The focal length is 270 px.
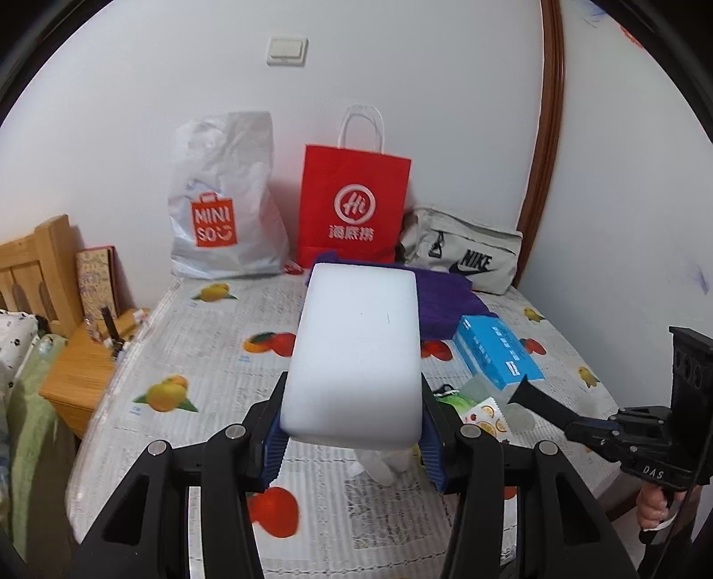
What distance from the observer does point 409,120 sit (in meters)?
0.557

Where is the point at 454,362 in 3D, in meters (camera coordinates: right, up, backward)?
(0.165, -0.085, -0.413)

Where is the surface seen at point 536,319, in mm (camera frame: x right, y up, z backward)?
(474, -24, -588)

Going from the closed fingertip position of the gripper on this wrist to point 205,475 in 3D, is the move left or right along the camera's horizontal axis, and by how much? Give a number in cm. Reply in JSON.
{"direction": "left", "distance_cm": 3.8}

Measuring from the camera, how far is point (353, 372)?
0.097 metres

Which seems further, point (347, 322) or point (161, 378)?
point (161, 378)

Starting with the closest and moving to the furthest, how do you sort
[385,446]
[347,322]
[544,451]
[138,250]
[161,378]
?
[544,451], [385,446], [347,322], [161,378], [138,250]

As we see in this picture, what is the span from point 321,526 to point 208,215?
1.572ft

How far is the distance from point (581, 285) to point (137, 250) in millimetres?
1268

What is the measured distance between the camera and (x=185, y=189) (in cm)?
38.3

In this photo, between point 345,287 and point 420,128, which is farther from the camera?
point 420,128

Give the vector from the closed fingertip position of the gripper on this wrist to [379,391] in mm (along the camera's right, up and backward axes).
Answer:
(10, 6, 38)

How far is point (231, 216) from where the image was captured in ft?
1.385

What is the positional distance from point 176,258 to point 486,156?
848 millimetres

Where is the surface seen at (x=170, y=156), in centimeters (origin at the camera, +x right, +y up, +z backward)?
(-44.3, 37.4, -47.8)

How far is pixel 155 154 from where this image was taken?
0.462m

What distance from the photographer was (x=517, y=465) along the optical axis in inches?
2.46

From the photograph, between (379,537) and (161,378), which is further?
(161,378)

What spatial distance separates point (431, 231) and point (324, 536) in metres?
0.614

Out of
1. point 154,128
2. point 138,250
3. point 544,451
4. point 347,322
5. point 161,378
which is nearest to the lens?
point 544,451

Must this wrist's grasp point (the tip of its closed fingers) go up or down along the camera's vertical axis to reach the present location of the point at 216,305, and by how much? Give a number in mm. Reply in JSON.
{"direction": "up", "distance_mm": 43}

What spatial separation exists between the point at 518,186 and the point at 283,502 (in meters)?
0.981

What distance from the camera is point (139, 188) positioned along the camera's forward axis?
1.618 feet

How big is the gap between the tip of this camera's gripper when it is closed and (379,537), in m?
0.183

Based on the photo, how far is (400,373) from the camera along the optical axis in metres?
0.096

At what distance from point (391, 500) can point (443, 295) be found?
1.512 ft

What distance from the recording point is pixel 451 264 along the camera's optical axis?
2.020 feet
